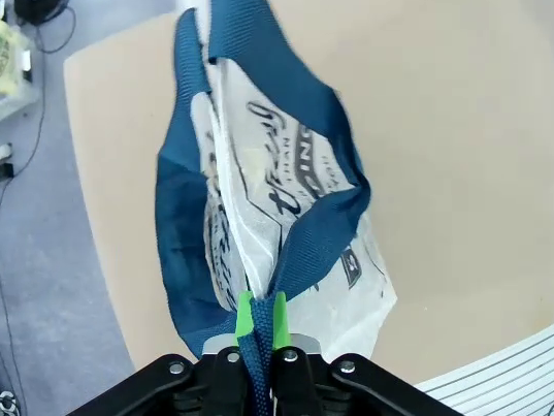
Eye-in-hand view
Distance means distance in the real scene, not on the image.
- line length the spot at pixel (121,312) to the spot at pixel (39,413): 70.9 in
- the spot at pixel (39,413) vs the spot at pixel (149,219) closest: the spot at pixel (149,219)
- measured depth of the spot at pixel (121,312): 18.6 in
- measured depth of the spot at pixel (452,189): 18.3 in
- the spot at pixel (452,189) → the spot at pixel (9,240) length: 72.5 in
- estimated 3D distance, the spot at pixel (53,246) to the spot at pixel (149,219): 52.0 in
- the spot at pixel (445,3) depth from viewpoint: 17.8 in
